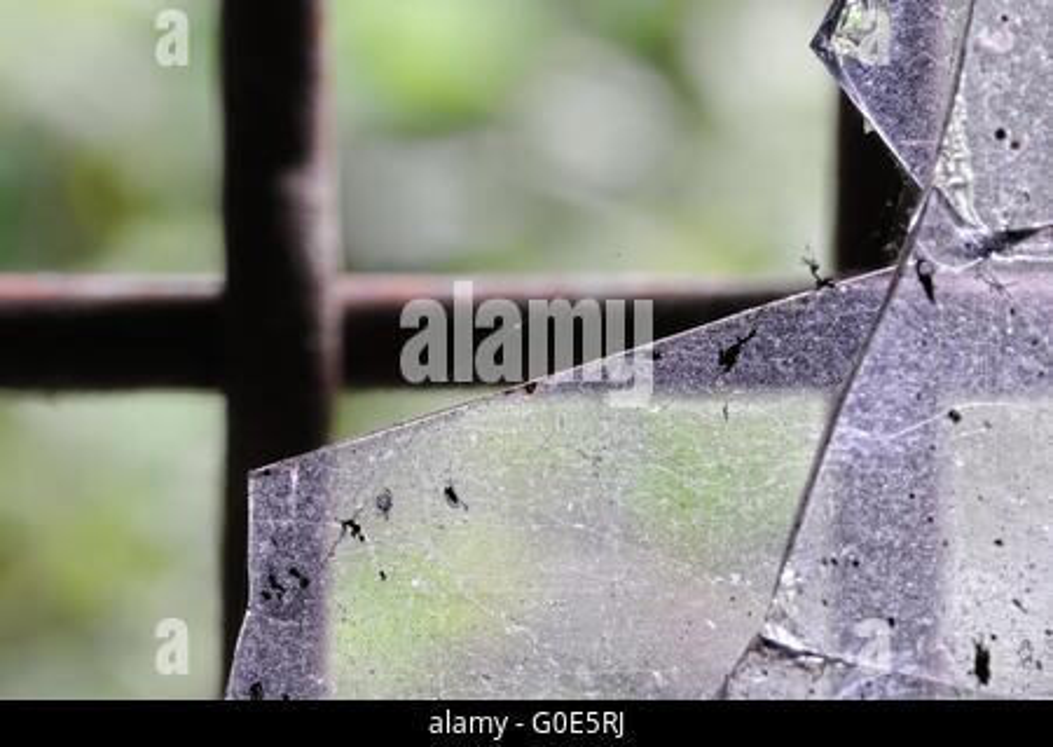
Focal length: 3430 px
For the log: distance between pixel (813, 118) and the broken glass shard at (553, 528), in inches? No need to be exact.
3
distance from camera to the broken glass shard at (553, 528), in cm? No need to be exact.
56
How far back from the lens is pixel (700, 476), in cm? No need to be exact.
56
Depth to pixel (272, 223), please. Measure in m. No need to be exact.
0.57
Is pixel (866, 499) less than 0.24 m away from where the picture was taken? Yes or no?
No
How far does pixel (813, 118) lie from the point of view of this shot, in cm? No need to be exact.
56
